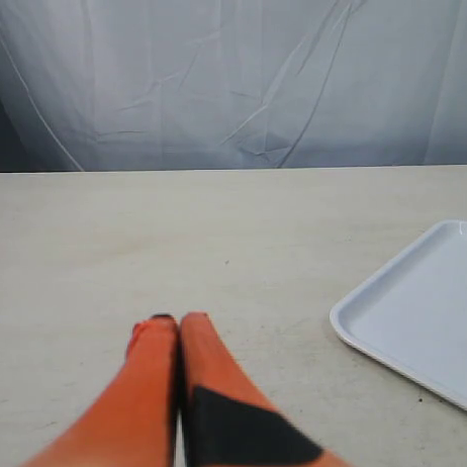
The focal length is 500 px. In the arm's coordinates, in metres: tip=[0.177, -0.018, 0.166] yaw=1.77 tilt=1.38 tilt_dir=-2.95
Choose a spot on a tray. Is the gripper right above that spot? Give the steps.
Tray: pixel (428, 312)
Spot straight below the gripper: below the picture
Offset right in the picture ≈ 0.228 m
Offset up in the picture ≈ 0.246 m
Picture right, in the arm's axes = (cos(yaw), sin(yaw)) = (cos(1.77), sin(1.77)) = (-0.198, 0.980)
Picture up, in the arm's axes = (-sin(yaw), cos(yaw)) = (-0.980, -0.198)
Move = offset right × picture right + offset up × picture up = 0.228 × (-0.198, 0.980) + 0.246 × (-0.980, -0.198) = (-0.286, 0.175) m
Goal = tip + move = (0.177, -0.018) + (-0.286, 0.175) = (-0.109, 0.157) m
Length of the move = √((-0.286)² + 0.175²) = 0.335 m
Lined up (within 0.02 m)? 0.335 ≥ 0.02, so no
